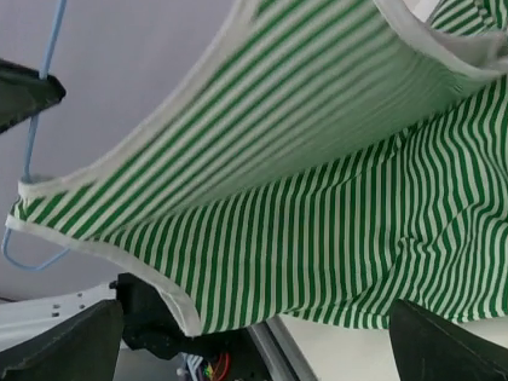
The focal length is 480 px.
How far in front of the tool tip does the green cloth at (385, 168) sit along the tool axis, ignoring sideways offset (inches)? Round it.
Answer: Approximately 10 in.
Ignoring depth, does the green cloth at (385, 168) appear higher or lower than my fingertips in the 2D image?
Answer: Higher.
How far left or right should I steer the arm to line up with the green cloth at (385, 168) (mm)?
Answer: Right by 115 mm.
